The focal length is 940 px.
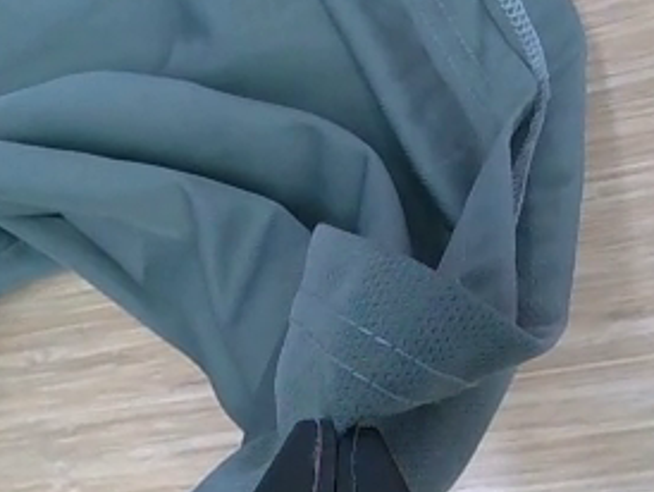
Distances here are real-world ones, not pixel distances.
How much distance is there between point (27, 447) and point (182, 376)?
0.070 m

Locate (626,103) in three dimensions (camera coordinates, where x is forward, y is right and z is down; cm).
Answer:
(30.0, 9.6, -4.5)

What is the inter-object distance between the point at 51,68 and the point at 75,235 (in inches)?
2.86

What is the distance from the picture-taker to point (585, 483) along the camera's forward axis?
286 millimetres

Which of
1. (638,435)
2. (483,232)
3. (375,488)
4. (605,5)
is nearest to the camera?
(375,488)

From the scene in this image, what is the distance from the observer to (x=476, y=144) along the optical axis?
0.298 meters

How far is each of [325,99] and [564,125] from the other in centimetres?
8.3

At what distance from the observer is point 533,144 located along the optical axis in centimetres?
28.5

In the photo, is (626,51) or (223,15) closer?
(626,51)

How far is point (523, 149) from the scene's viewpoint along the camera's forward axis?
28.5 cm

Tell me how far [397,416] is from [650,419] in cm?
16.3

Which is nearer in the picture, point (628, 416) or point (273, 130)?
point (628, 416)

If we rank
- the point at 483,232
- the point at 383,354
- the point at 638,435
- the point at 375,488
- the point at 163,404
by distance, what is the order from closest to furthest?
the point at 375,488 → the point at 383,354 → the point at 483,232 → the point at 638,435 → the point at 163,404

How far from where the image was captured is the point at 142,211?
308 millimetres

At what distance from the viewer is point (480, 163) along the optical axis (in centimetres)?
29.4

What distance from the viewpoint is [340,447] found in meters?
0.129

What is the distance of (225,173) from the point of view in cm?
31.5

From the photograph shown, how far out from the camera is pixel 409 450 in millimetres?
151

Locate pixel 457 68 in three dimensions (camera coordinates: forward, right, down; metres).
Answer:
(0.304, 0.042, -0.056)

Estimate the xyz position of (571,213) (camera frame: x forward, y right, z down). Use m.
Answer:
(0.286, 0.075, -0.010)

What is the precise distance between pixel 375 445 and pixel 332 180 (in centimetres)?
18.1

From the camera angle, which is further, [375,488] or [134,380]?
[134,380]

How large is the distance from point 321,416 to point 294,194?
16.9 cm
